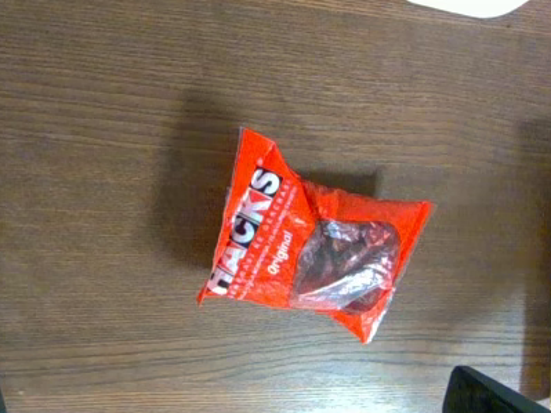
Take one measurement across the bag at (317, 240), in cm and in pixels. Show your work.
Actual size ~ 13.4 cm
Endpoints: (223, 216), (405, 264)
Apparent size = sqrt((405 - 223)**2 + (264 - 216)**2) = 188 px
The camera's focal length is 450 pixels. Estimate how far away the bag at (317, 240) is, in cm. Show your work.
Depth = focal length * actual size / apparent size = 450 * 13.4 / 188 = 32.1 cm
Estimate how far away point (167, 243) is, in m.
0.321
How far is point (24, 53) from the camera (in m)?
0.289
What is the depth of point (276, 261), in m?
0.295
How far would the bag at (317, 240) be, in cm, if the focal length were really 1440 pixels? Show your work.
Depth = focal length * actual size / apparent size = 1440 * 13.4 / 188 = 102.6 cm
